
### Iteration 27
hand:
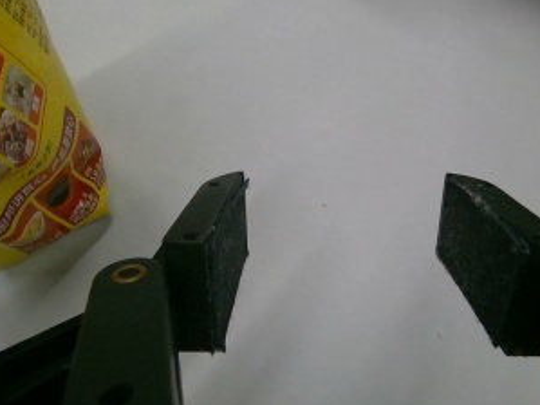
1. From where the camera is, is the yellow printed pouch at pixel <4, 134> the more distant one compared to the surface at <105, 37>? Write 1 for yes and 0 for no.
0
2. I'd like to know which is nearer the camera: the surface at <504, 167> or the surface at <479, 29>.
surface at <504, 167>

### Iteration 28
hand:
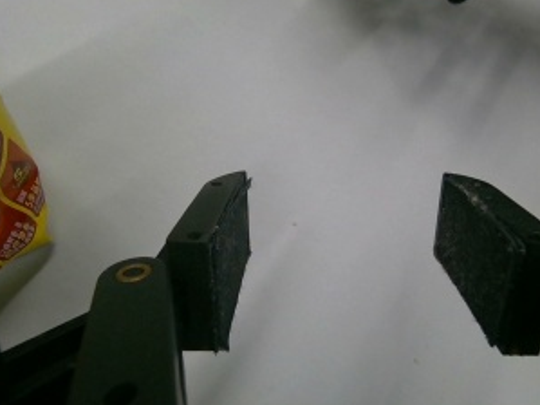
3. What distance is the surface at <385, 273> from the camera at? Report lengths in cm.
18.0

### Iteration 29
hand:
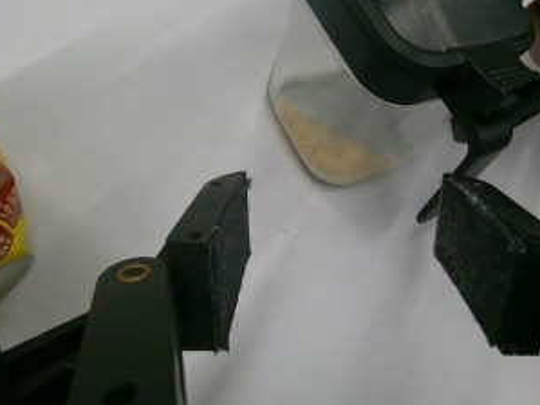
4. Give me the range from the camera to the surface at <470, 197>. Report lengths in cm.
8.2
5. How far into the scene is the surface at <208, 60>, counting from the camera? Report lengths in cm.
21.1
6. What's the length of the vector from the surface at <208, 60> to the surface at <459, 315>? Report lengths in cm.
18.0
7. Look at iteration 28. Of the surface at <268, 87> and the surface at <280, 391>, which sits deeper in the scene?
surface at <268, 87>

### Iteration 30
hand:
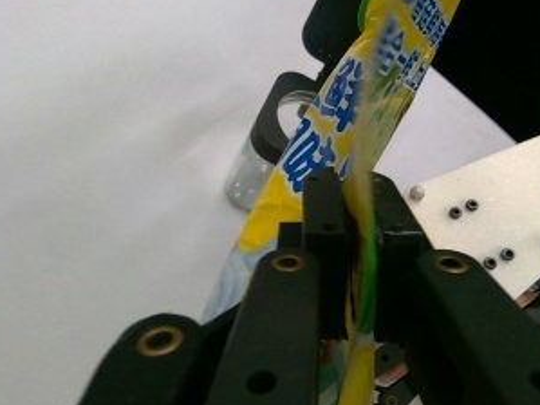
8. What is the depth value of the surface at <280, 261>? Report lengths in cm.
7.5
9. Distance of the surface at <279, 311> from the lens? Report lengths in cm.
6.2
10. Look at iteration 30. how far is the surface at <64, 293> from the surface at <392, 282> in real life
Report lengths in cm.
21.5
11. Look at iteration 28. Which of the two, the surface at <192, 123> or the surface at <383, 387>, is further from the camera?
surface at <192, 123>
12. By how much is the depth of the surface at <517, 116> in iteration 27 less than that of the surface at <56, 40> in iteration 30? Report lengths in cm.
7.5
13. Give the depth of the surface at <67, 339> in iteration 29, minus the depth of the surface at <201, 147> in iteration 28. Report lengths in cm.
-12.1
